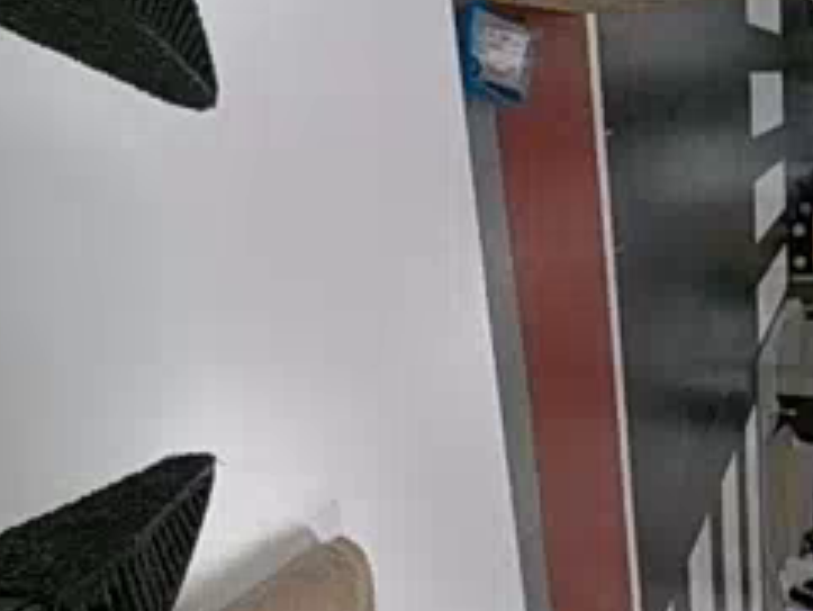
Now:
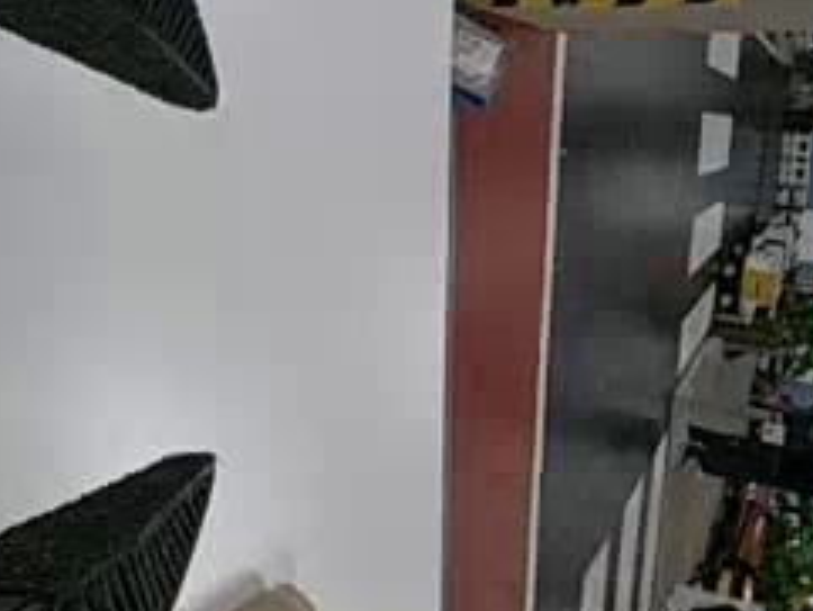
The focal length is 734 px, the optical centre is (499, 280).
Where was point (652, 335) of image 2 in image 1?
[727, 306]
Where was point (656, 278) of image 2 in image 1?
[723, 248]
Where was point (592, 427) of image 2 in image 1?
[676, 406]
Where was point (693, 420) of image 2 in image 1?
[781, 387]
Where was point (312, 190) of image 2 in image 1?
[322, 200]
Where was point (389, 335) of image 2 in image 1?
[427, 337]
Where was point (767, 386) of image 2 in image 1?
out of view
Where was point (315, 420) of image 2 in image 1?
[359, 431]
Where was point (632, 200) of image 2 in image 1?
[687, 172]
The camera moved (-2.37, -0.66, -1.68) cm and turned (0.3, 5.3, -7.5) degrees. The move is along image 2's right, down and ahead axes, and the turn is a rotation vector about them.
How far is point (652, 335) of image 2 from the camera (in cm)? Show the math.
Same point in image 1: (727, 306)
Lens distortion: small
With the camera's turn undone = (727, 306) rotated by (-0.3, -5.3, 7.5) degrees = (649, 334)
Disparity in x = 649 − 652 = -3 px, too small to triangulate
Depth ≈ 539.5 cm
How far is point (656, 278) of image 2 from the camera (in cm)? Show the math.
Same point in image 1: (723, 248)
Lens distortion: small
With the camera's turn undone = (723, 248) rotated by (-0.3, -5.3, 7.5) degrees = (653, 277)
Disparity in x = 653 − 656 = -3 px, too small to triangulate
Depth ≈ 524.5 cm
